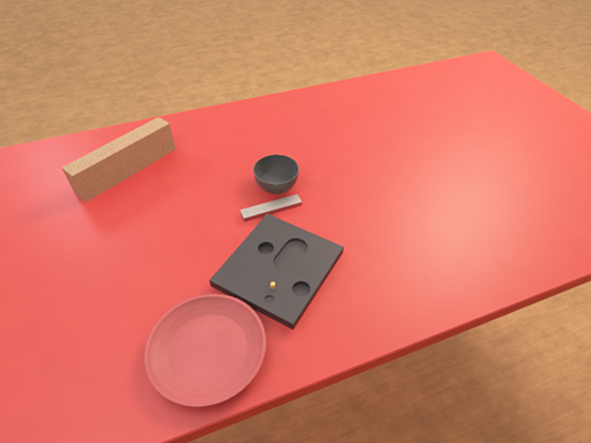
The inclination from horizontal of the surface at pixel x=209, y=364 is 0 degrees.
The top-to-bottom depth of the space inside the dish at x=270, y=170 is 3.3 centimetres.
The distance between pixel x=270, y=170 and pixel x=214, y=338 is 36.7 centimetres.
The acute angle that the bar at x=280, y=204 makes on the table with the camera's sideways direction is 22 degrees.
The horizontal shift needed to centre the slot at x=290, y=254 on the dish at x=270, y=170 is 19.2 centimetres.
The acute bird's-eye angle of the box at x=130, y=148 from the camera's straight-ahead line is 40 degrees.
